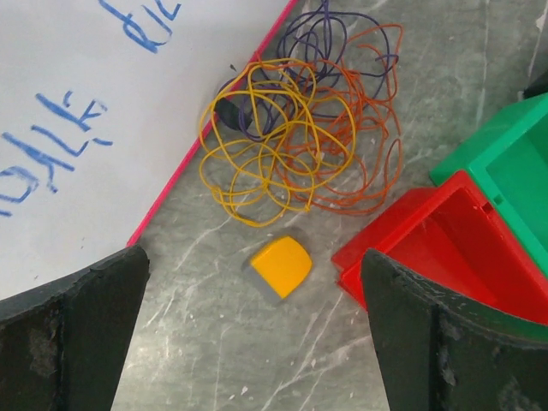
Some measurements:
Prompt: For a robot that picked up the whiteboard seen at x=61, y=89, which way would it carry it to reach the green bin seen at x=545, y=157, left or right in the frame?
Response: right

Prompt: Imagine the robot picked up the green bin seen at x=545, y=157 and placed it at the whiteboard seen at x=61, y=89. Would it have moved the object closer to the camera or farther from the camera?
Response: closer

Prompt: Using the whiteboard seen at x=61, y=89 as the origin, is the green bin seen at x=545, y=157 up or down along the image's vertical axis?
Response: down

